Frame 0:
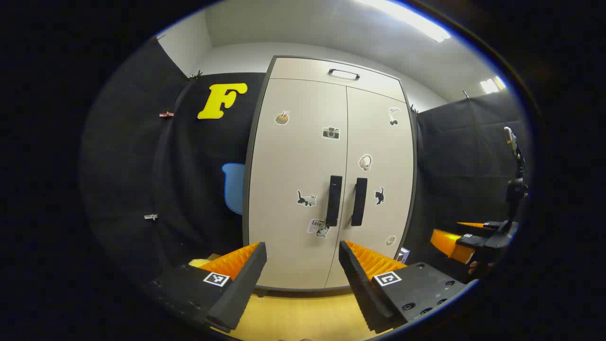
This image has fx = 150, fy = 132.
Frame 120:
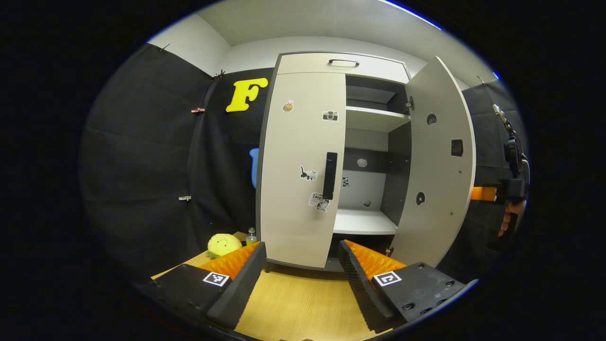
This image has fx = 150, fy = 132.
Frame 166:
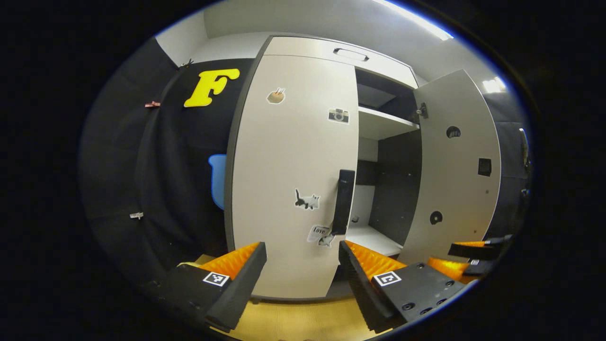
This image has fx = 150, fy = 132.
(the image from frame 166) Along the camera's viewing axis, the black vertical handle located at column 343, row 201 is 0.268 meters out.
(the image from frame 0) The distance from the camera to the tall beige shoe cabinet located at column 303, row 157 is 0.393 meters.
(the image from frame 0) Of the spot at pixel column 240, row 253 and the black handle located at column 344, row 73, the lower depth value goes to the spot at pixel column 240, row 253.
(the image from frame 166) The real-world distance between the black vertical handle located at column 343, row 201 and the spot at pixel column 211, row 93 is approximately 0.866 meters.
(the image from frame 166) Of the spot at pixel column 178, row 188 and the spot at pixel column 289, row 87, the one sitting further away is the spot at pixel column 178, row 188.
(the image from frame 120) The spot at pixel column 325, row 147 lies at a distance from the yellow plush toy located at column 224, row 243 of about 0.686 meters.
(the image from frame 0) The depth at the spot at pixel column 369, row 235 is 0.390 meters.
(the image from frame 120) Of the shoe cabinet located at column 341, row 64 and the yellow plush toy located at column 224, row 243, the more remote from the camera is the yellow plush toy.
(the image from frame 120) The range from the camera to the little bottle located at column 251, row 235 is 0.644 meters.
